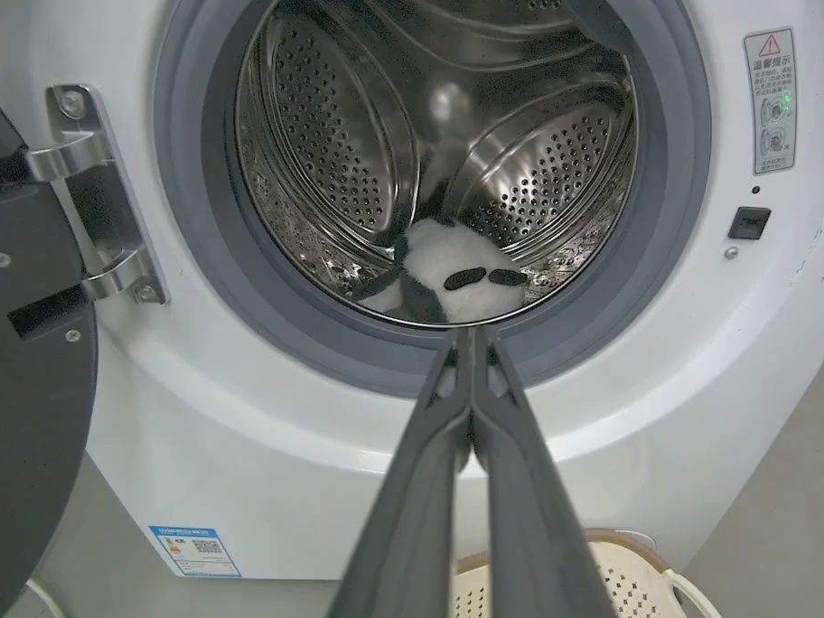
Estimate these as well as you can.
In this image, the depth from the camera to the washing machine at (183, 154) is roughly 26cm.
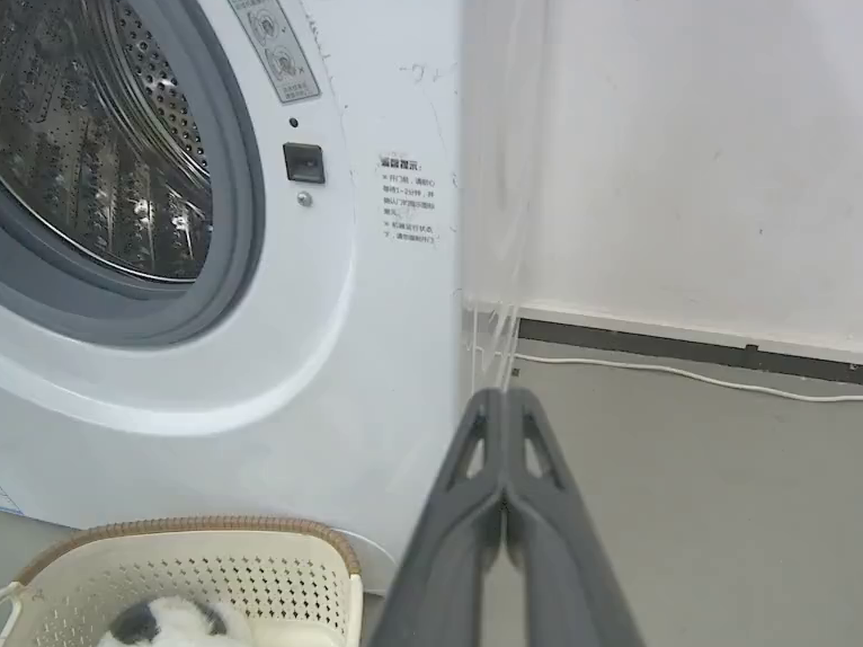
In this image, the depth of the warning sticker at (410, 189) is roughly 30cm.
